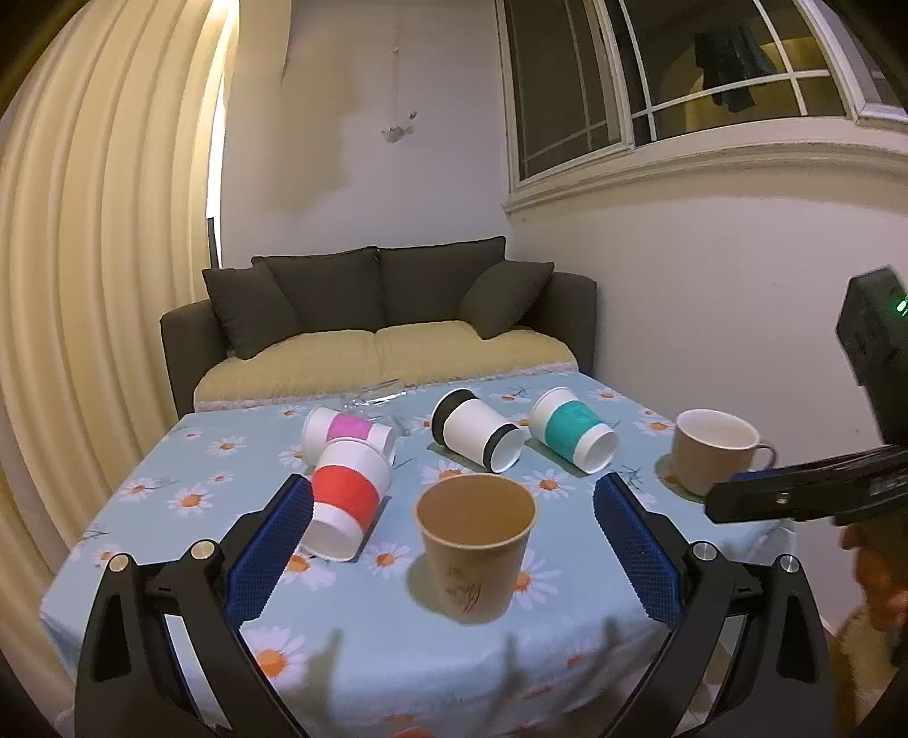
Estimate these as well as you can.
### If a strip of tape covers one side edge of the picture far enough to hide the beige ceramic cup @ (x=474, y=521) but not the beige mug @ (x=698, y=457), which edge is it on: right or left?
left

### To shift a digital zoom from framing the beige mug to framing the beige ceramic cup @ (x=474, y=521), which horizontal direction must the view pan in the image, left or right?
left

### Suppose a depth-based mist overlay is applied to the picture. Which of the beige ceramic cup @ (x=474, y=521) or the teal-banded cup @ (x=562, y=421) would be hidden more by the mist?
the teal-banded cup

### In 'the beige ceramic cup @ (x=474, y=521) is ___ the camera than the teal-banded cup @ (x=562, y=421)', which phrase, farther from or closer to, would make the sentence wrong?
farther from

